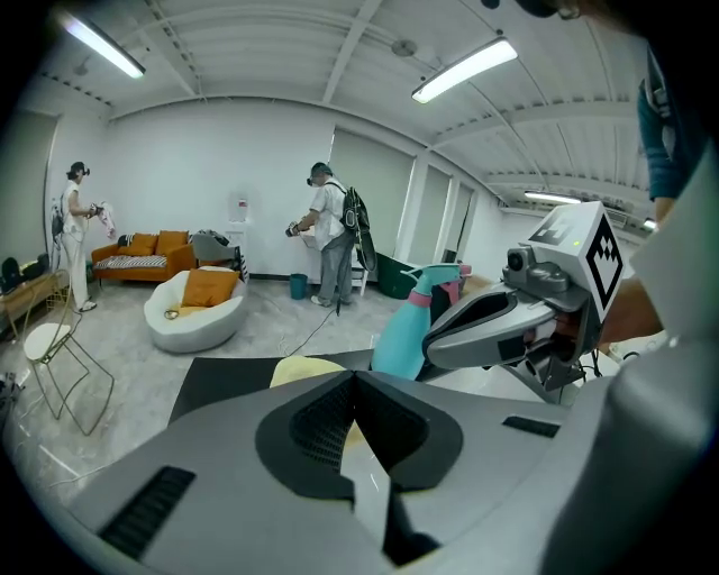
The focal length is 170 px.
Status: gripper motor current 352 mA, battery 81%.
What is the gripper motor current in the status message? 352 mA
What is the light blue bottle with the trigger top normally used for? It is normally used for spraying a liquid, such as water or cleaner, onto surfaces.
How far from the point at (475, 210) is the yellow towel located at (300, 367)? Answer in a sentence. As the crow flies, the yellow towel located at (300, 367) to the point at (475, 210) is 4.85 m.
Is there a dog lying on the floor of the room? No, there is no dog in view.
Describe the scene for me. A wide fisheye view shows a bright white room with a grey floor, an orange sofa, a rounded white armchair and a wire-framed chair. Two people wearing headgear stand in the background. In the foreground are grey gripper parts, a light blue spray bottle and something yellow on a table.
